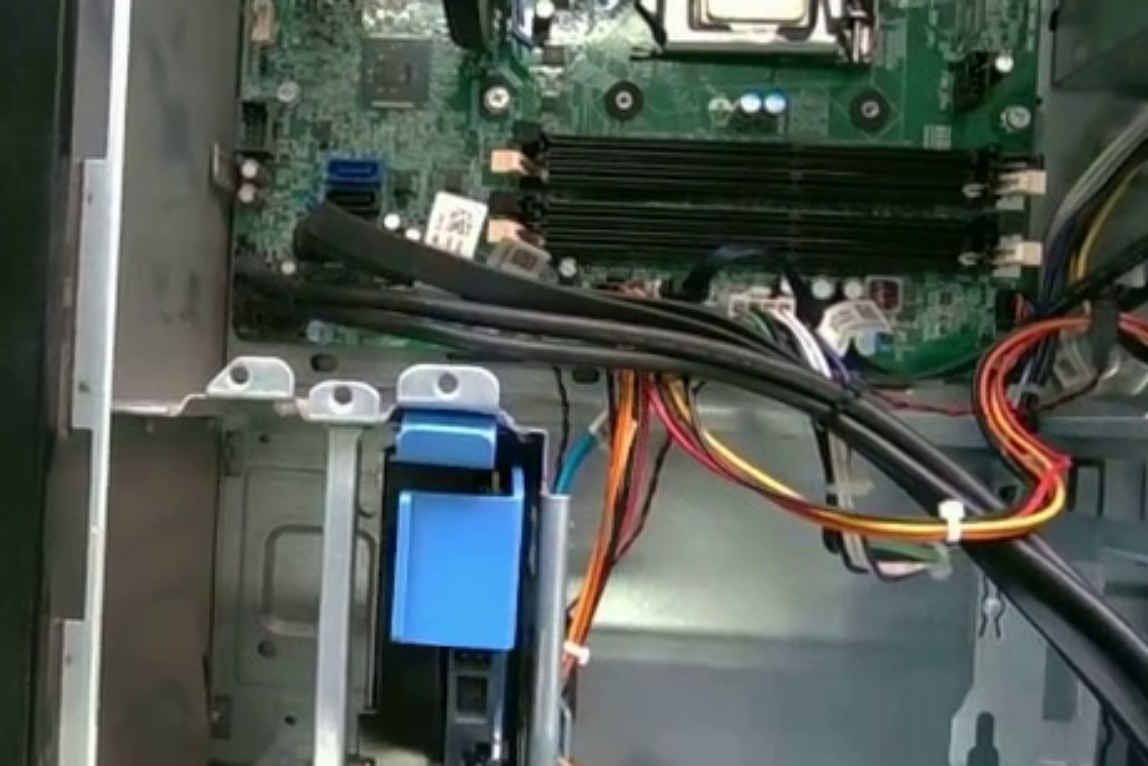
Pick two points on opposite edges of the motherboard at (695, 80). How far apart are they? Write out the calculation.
Real size ≈ 24.4 cm
Edges: (245, 62), (1033, 95)
Size in pixels = √((1033 - 245)² + (95 - 62)²) = 789 px
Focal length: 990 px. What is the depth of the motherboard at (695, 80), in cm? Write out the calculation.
Depth = focal length × real size / size in pixels = 990 × 24.4 / 789 = 30.6 cm
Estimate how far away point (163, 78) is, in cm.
23.7
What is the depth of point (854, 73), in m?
0.30
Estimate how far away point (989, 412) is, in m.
0.26
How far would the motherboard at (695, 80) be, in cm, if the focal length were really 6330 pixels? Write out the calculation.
Depth = focal length × real size / size in pixels = 6330 × 24.4 / 789 = 195.8 cm
